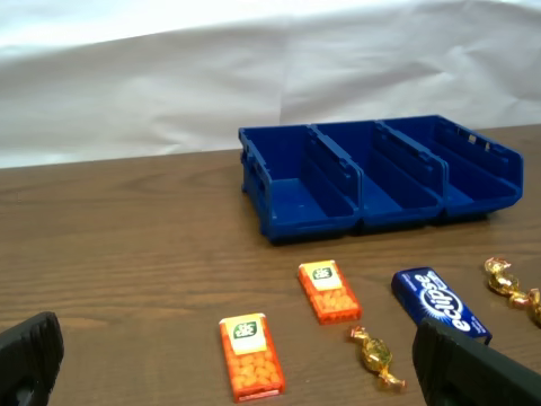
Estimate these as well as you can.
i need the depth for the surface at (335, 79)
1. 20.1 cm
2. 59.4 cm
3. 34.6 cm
2

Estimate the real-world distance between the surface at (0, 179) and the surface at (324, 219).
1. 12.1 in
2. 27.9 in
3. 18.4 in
3

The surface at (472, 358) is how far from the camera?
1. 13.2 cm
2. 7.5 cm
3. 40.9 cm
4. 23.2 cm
2

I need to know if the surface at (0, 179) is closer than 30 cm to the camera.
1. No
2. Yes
1

